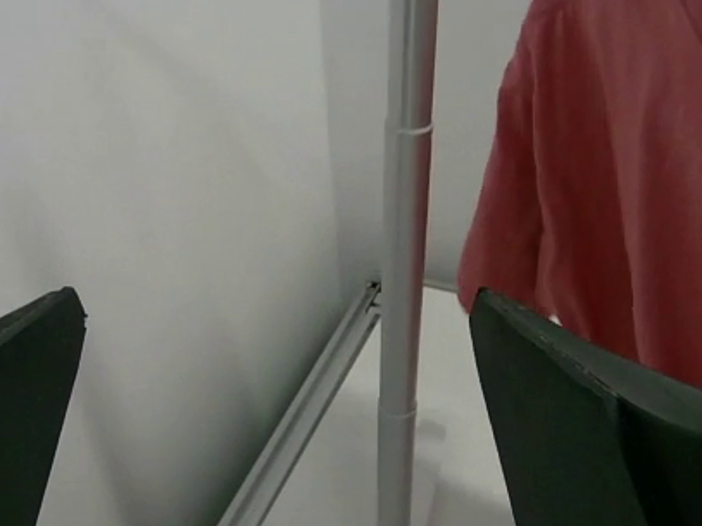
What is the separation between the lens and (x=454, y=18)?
74.3 cm

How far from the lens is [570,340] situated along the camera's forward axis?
11.1cm

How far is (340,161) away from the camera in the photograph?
36.62 inches

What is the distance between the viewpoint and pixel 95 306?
53.9cm

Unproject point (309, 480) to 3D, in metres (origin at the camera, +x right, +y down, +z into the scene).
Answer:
(-0.041, 0.209, 0.667)

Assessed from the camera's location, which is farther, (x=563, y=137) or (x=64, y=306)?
(x=563, y=137)

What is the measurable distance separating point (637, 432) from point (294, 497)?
0.613 m

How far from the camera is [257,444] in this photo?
0.875 m

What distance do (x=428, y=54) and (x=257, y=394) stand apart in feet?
2.109

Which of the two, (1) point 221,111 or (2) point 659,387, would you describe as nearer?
(2) point 659,387

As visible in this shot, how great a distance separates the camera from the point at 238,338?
775 millimetres

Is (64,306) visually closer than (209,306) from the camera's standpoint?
Yes

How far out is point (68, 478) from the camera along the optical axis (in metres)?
0.543

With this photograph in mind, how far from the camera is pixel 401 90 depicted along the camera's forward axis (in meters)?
0.278

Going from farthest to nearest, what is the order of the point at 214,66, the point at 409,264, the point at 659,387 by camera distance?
the point at 214,66 > the point at 409,264 > the point at 659,387

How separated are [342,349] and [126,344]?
0.945 feet

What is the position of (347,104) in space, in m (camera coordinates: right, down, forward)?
(-0.005, -0.206, 0.868)

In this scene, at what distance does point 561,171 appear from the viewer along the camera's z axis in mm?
369

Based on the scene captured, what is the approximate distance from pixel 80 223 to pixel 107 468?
22.9cm

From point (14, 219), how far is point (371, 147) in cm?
53.4

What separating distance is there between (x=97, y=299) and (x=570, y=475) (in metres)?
0.497

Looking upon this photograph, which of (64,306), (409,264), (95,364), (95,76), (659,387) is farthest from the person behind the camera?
(95,364)

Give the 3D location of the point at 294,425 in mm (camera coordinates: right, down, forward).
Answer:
(-61, 170, 723)
